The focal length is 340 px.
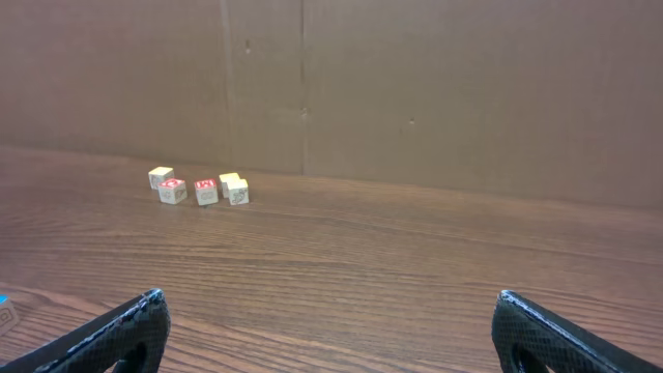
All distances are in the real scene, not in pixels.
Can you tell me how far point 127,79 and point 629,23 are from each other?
32.89 inches

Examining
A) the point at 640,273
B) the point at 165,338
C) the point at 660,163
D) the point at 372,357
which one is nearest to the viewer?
the point at 165,338

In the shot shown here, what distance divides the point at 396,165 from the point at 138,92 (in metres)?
0.525

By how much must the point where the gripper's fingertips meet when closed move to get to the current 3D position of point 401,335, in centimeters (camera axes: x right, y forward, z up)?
(6.9, 22.1, -10.7)

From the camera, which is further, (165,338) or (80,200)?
(80,200)

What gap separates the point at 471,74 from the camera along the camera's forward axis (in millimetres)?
528

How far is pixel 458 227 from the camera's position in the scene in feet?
1.612

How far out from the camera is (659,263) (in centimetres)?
42.3

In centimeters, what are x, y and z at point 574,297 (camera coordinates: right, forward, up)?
(26.9, 36.4, -12.3)

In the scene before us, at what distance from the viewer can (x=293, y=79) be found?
0.586 m

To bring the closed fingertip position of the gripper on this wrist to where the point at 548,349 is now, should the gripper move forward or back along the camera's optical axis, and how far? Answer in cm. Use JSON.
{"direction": "back", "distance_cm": 2.3}

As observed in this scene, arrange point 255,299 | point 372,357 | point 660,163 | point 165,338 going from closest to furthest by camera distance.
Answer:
point 165,338 → point 372,357 → point 255,299 → point 660,163

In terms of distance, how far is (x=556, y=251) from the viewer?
44.2 cm

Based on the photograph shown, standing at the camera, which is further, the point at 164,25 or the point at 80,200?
the point at 164,25

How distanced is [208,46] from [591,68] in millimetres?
615

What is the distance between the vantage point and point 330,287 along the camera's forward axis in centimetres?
37.2

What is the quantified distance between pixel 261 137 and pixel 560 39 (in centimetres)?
50.8

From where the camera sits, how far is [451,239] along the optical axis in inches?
18.21

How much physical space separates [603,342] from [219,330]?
315 millimetres

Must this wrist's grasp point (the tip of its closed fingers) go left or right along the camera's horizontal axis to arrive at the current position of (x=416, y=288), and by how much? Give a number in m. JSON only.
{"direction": "right", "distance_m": 0.098}

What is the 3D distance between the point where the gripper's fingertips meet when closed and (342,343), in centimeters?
23.9

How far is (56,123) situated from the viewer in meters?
0.741

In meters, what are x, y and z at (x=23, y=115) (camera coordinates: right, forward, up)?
(-0.689, 0.752, 0.157)

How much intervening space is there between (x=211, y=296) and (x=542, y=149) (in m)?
0.547

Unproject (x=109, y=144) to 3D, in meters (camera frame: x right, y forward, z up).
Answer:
(-0.481, 0.731, 0.089)

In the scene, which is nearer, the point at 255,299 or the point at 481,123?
the point at 255,299

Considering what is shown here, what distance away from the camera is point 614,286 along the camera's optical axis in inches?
14.98
